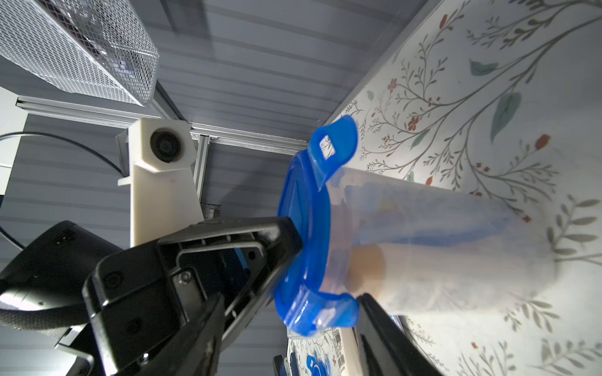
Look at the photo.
* **sideways offset of the blue lid at pixel (306, 303) from fingertips (metres; count right as positive):** +0.005
